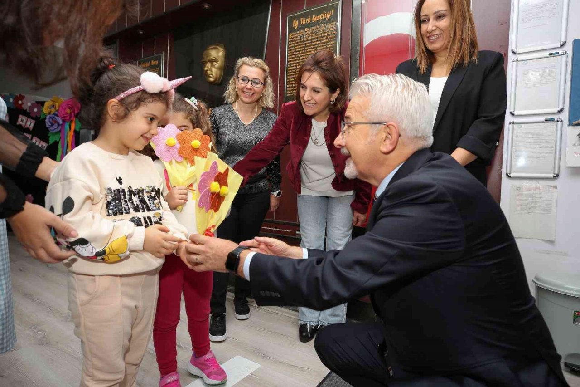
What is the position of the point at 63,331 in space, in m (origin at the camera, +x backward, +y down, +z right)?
(-2.26, 0.85, -1.39)

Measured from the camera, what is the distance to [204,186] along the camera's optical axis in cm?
127

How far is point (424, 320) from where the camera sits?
1.02 meters

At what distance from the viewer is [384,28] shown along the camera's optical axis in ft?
8.61

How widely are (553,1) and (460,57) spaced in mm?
715

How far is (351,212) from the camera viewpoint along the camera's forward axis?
2182mm

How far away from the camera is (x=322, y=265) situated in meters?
1.01

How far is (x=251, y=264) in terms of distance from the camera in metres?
1.05

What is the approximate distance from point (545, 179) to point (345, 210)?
1107 millimetres

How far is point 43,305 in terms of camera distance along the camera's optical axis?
2.69 meters

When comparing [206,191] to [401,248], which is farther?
[206,191]

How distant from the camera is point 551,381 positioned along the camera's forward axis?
999mm

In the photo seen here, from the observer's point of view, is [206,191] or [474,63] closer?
[206,191]

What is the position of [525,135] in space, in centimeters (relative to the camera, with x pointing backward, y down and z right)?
(-209, -33, 133)

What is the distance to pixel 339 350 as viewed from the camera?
4.42 feet

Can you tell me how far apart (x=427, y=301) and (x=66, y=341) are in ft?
6.87

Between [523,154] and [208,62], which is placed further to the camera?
[208,62]

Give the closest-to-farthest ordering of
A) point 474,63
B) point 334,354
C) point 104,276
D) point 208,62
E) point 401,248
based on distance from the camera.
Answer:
point 401,248 → point 104,276 → point 334,354 → point 474,63 → point 208,62

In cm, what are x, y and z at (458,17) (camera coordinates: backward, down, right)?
(-171, -82, 78)

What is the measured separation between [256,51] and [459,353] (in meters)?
3.10

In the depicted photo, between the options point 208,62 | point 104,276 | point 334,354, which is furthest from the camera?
point 208,62

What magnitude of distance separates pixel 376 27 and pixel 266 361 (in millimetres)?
2327

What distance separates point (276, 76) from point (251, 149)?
132cm
